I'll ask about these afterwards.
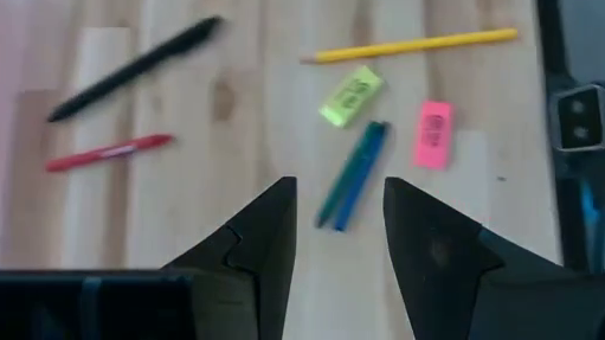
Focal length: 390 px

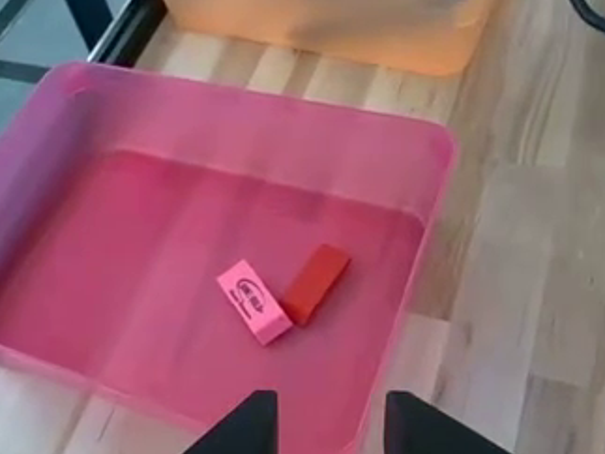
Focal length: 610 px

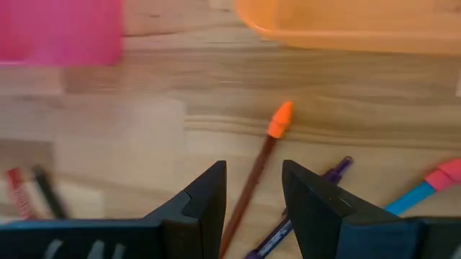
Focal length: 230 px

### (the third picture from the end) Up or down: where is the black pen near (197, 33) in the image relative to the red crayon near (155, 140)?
up

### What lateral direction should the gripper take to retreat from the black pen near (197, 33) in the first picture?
right

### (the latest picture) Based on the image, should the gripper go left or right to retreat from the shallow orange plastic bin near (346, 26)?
left

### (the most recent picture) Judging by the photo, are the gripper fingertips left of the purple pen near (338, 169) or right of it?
left

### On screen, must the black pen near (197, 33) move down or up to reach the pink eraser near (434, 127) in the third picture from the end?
down

